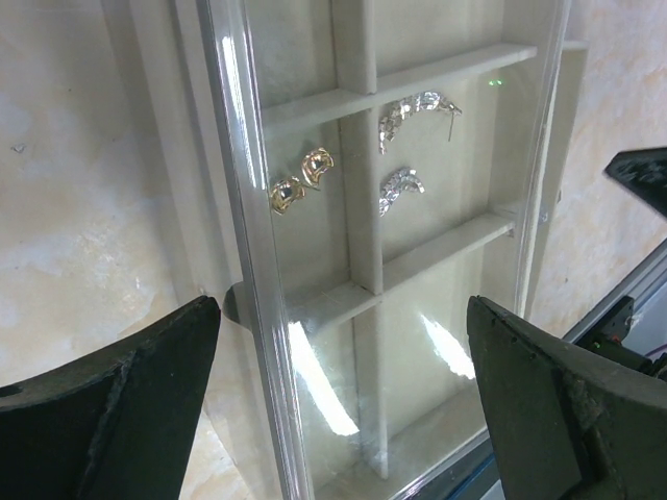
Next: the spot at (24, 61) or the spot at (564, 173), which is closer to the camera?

The spot at (24, 61).

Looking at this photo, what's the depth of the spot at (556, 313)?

18.9 inches.

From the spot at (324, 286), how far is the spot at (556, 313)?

12.7 inches.

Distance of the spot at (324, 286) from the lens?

10.8 inches.

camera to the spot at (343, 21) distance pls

8.7 inches.

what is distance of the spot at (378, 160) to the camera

10.2 inches.

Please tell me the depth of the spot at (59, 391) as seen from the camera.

3.0 inches.

